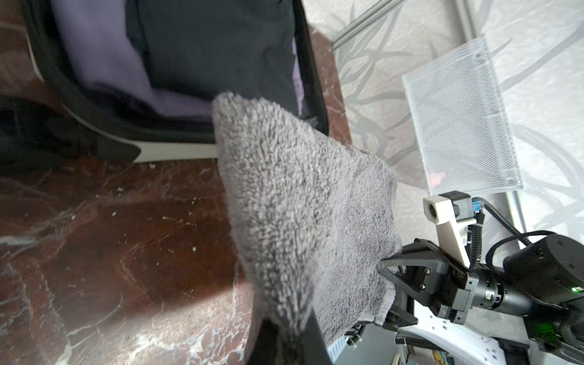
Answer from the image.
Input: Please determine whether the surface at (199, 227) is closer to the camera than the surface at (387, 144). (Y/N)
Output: Y.
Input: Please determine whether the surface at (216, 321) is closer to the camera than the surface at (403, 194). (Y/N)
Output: Y.
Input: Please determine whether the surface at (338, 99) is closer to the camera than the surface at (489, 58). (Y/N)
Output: N.
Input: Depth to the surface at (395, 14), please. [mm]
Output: 683 mm.
